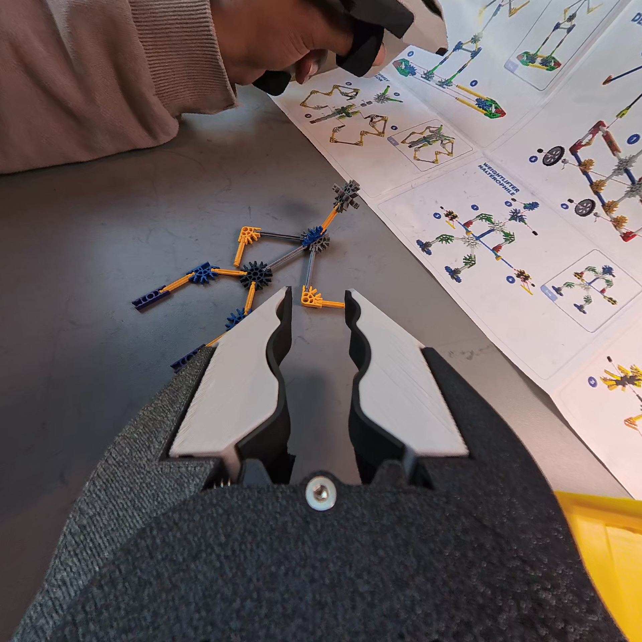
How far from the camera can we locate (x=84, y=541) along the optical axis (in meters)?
0.048

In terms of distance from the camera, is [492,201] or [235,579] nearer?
[235,579]

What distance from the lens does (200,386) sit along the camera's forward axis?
0.080 meters

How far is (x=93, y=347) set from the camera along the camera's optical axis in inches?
6.52

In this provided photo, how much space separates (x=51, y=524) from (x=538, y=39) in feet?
1.633

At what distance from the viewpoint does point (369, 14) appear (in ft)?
0.602

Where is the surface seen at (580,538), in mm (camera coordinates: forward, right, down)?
(99, 95, 80)

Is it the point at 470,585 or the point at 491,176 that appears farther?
the point at 491,176

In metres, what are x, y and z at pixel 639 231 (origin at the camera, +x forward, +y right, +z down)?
(0.222, 0.262, -0.074)

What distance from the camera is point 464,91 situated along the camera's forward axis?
0.283m

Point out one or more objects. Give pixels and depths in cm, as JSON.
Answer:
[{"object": "dark grey table", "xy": [87, 347], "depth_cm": 16.5}, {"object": "tan sleeve", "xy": [104, 76], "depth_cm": 19.6}]

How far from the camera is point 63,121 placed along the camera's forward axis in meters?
0.204

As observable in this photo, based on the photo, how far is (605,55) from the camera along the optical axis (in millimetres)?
219

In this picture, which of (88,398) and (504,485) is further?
(88,398)

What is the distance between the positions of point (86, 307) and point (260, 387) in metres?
0.168

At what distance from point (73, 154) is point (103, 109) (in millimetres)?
47

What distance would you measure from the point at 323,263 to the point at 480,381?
0.133m

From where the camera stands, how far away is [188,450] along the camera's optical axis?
6.3 centimetres
